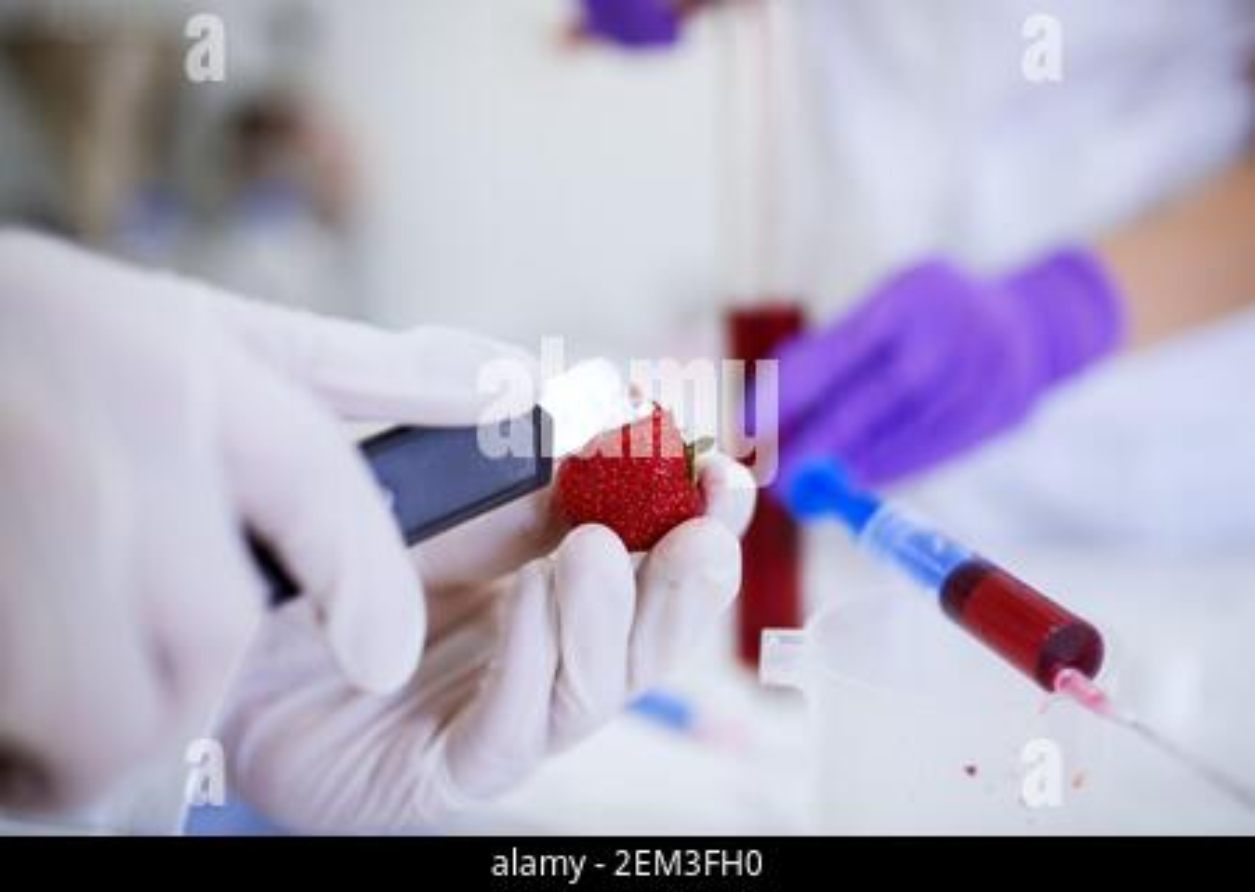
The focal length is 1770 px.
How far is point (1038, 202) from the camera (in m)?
0.659
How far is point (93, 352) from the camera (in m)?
0.356
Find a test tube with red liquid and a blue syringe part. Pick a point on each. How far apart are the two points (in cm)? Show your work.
Test tube with red liquid: at (768, 514), depth ~ 54.7 cm
Blue syringe part: at (874, 525), depth ~ 47.3 cm
Gap across the image ~ 2.2 cm
Depth gap = 54.7 - 47.3 = 7.4 cm
Distance = sqrt(gap across the image**2 + depth gap**2) = sqrt(2.2**2 + 7.4**2) = 7.7 cm
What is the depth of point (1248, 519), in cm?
68.3
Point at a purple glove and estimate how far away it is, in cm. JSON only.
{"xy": [941, 363], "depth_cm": 54.7}
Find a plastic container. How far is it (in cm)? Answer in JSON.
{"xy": [932, 728], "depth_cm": 43.3}
